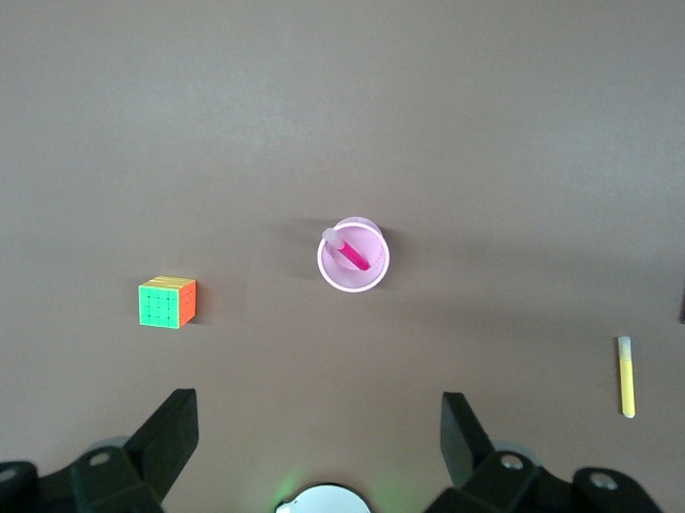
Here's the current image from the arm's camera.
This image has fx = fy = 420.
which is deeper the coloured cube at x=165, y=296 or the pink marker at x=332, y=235 the coloured cube
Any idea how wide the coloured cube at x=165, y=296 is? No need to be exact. ~8 cm
